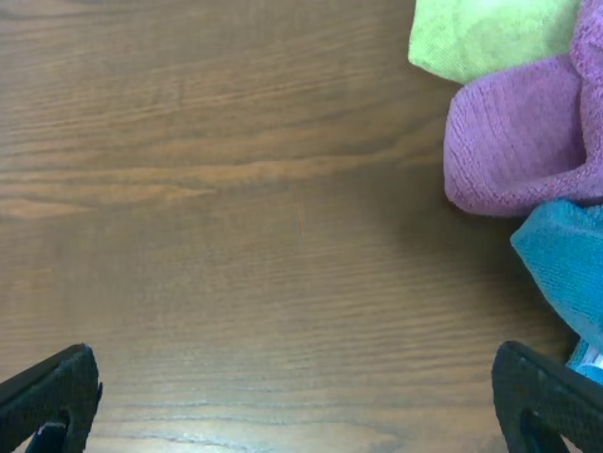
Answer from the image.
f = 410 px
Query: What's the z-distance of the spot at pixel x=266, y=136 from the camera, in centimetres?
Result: 32.2 cm
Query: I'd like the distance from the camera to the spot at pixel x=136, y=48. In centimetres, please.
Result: 36.8 cm
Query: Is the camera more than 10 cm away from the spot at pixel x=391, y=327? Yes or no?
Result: yes
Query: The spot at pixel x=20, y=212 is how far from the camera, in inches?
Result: 13.0 in
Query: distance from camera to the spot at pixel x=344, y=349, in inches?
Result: 10.6 in
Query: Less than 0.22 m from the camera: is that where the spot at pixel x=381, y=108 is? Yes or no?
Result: no
